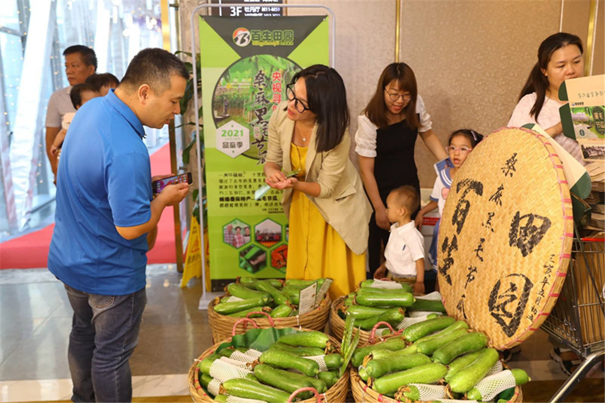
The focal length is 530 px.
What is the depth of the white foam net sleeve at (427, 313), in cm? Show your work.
Endpoints: (408, 314), (442, 314)
Physical size ≈ 13.9 cm
Size in pixels = 442 - 408 = 34 px
Depth = focal length * physical size / size in pixels = 530 * 13.9 / 34 = 216.7 cm
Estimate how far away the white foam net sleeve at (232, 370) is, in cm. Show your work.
Endpoints: (211, 365), (245, 378)
Physical size ≈ 12.2 cm
Size in pixels = sqrt((245 - 211)^2 + (378 - 365)^2) = 36 px
Depth = focal length * physical size / size in pixels = 530 * 12.2 / 36 = 179.6 cm
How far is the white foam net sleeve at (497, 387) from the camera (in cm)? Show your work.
Endpoints: (479, 393), (513, 374)
Physical size ≈ 11.9 cm
Size in pixels = sqrt((513 - 479)^2 + (393 - 374)^2) = 39 px
Depth = focal length * physical size / size in pixels = 530 * 11.9 / 39 = 161.7 cm
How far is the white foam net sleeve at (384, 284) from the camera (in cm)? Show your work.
Endpoints: (371, 284), (402, 286)
Physical size ≈ 13.6 cm
Size in pixels = sqrt((402 - 371)^2 + (286 - 284)^2) = 31 px
Depth = focal length * physical size / size in pixels = 530 * 13.6 / 31 = 232.5 cm
